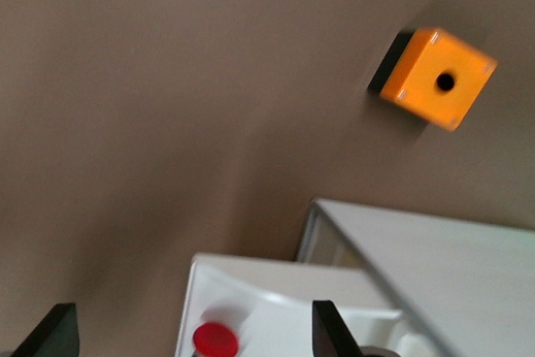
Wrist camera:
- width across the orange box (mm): 98
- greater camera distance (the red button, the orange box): orange box
